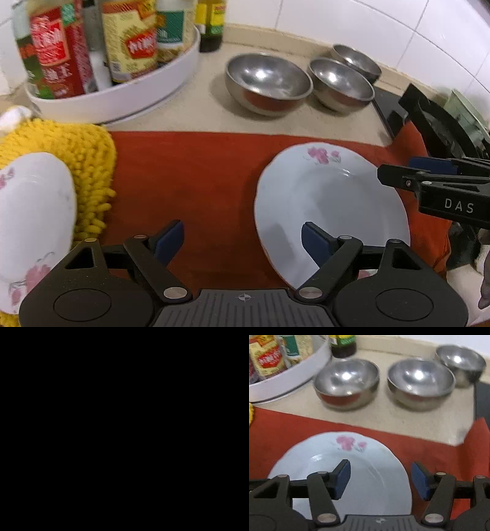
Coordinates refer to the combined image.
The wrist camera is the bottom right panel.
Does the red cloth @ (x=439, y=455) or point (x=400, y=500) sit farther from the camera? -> That would be the red cloth @ (x=439, y=455).
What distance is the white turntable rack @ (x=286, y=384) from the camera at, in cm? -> Roughly 33.6 centimetres.
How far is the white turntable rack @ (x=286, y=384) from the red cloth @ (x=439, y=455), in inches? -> Best guess: 12.3 inches.
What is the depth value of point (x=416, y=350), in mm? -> 414 millimetres or so.
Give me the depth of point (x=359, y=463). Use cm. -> Close to 22.9 centimetres.
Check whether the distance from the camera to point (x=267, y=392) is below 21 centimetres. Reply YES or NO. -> NO
